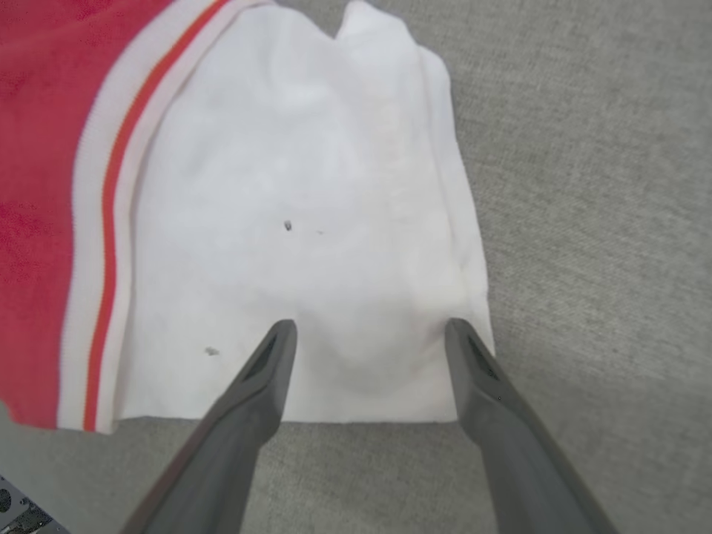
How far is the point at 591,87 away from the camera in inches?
4.44

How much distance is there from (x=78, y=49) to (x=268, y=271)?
0.118 m

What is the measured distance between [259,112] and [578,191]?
10.4 cm

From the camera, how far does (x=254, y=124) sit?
0.401ft

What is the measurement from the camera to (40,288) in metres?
0.138

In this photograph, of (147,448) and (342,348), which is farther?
(147,448)

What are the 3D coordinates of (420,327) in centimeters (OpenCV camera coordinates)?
(1.9, 1.8, 10.8)

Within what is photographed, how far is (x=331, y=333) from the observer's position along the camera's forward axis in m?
0.114

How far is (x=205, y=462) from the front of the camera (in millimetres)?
63

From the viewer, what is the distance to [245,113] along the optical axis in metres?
0.123

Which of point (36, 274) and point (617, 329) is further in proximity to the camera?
point (36, 274)

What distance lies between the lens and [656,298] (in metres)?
0.103

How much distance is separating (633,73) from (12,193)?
231 millimetres

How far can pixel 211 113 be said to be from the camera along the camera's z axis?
0.414 ft

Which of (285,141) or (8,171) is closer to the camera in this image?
(285,141)

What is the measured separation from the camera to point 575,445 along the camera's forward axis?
0.344 feet

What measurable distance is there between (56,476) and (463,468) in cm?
17.2

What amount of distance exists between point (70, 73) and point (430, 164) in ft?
0.472

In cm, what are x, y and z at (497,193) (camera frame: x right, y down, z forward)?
(4.5, -2.3, 11.5)

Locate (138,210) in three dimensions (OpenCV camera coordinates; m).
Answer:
(-0.079, -0.021, 0.133)

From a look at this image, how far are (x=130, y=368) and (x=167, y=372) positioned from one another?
0.61 inches
